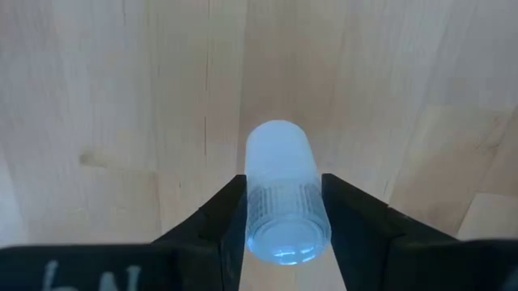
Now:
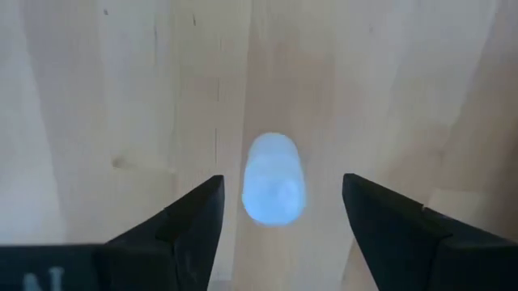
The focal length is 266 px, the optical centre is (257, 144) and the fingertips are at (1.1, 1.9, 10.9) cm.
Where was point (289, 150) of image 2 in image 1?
[301, 142]
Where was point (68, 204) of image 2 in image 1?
[29, 204]
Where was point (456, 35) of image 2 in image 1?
out of view
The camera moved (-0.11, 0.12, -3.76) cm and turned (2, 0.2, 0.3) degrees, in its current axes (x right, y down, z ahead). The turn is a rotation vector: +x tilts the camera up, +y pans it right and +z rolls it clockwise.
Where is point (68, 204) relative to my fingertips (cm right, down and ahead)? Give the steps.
In image 1: (29, 204)
Lens distortion: small
Without the rotation = (29, 204) rotated by (-2, -0.2, -0.3) degrees = (26, 215)
Disparity in x = 26 - 68 = -42 px
Pixels from centre = 26 - 257 = -231 px
Depth = (focal length * move right - pixels from centre * move ahead) / disparity = (266 * (-0.11) - (-231) * (-3.76)) / (-42) = (-29.26 - 868.56) / (-42) = -897.82 / (-42) = 21.4 cm
Right of the camera ≈ -15.5 cm
Down from the camera ≈ 4.9 cm
From the fingertips = (right, down, depth) - fingertips = (-15.5, 4.9, 21.4) - (1.1, 1.9, 10.9) = (-16.6, 3.0, 10.5) cm
Between the fingers? no
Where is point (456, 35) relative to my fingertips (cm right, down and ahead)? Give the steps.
In image 1: out of view, so can't triangulate
Depth ≈ 15.6 cm
Right of the camera ≈ 11.8 cm
Down from the camera ≈ -6.5 cm
From the fingertips = (right, down, depth) - fingertips = (11.8, -6.5, 15.6) - (1.1, 1.9, 10.9) = (10.7, -8.4, 4.7) cm
Between the fingers? no
